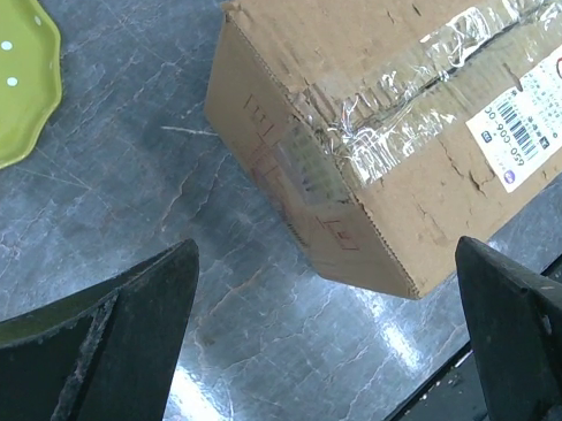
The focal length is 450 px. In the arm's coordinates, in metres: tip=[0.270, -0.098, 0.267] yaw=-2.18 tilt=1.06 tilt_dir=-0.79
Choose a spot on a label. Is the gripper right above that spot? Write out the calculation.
Label: pixel (537, 115)
Spot straight below the gripper: (240, 253)
Offset right in the picture ≈ 0.161 m
Offset up in the picture ≈ 0.083 m
Picture right, in the arm's axes = (cos(yaw), sin(yaw)) = (cos(-2.18), sin(-2.18)) = (-0.572, -0.820)
Picture up, in the arm's axes = (-sin(yaw), cos(yaw)) = (0.820, -0.572)
Move = offset right * picture right + offset up * picture up = 0.161 * (-0.572, -0.820) + 0.083 * (0.820, -0.572) = (-0.024, -0.179) m
Goal = tip + move = (0.270, -0.098) + (-0.024, -0.179) = (0.246, -0.277) m
Length of the move = sqrt((-0.024)^2 + (-0.179)^2) = 0.181 m
Lined up (within 0.02 m)? 0.181 >= 0.02, so no
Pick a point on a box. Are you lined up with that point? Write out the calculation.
Box: pixel (414, 78)
Spot straight below the gripper: (240, 253)
Offset right in the picture ≈ 0.073 m
Offset up in the picture ≈ 0.095 m
Picture right, in the arm's axes = (cos(yaw), sin(yaw)) = (cos(-2.18), sin(-2.18)) = (-0.572, -0.820)
Picture up, in the arm's axes = (-sin(yaw), cos(yaw)) = (0.820, -0.572)
Move = offset right * picture right + offset up * picture up = 0.073 * (-0.572, -0.820) + 0.095 * (0.820, -0.572) = (0.036, -0.114) m
Goal = tip + move = (0.270, -0.098) + (0.036, -0.114) = (0.306, -0.212) m
Length of the move = sqrt(0.036^2 + (-0.114)^2) = 0.120 m
Lined up (within 0.02 m)? 0.120 >= 0.02, so no
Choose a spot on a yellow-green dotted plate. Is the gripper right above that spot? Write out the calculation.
Yellow-green dotted plate: pixel (7, 38)
Spot straight below the gripper: (240, 253)
Offset right in the picture ≈ -0.186 m
Offset up in the picture ≈ 0.165 m
Picture right, in the arm's axes = (cos(yaw), sin(yaw)) = (cos(-2.18), sin(-2.18)) = (-0.572, -0.820)
Picture up, in the arm's axes = (-sin(yaw), cos(yaw)) = (0.820, -0.572)
Move = offset right * picture right + offset up * picture up = -0.186 * (-0.572, -0.820) + 0.165 * (0.820, -0.572) = (0.242, 0.058) m
Goal = tip + move = (0.270, -0.098) + (0.242, 0.058) = (0.512, -0.040) m
Length of the move = sqrt(0.242^2 + 0.058^2) = 0.249 m
Lined up (within 0.02 m)? 0.249 >= 0.02, so no
